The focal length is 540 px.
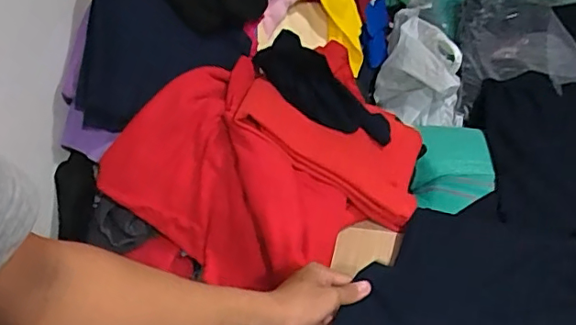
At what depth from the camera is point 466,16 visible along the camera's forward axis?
163.6 cm

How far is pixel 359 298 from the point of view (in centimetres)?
66.2

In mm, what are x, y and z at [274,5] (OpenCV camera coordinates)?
(-28, -332, 1156)

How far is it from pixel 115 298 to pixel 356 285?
30.4cm

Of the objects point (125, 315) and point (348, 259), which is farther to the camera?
point (348, 259)

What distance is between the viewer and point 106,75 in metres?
0.913

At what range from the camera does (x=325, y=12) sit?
1.240 meters

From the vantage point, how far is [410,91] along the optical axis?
4.757 ft

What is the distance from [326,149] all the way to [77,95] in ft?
1.417

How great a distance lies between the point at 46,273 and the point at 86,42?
585 millimetres

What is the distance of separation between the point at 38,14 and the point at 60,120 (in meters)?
0.171

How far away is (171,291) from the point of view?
1.660 ft

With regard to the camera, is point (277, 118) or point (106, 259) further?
point (277, 118)

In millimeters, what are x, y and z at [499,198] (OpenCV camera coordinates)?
(422, 72, 1086)

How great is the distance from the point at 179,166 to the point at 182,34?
22.5 centimetres

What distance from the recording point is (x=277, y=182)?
0.810 meters

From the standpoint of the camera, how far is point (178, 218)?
0.876 metres

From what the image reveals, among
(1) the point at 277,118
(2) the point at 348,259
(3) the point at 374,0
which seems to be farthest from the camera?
(3) the point at 374,0

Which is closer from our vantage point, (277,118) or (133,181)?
(133,181)

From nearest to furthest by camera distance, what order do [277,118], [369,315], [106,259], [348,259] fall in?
[106,259] < [369,315] < [348,259] < [277,118]

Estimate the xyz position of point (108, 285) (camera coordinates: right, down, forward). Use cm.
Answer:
(-14.9, 10.3, 45.4)

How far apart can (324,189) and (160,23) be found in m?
0.393

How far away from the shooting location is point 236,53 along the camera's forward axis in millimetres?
982
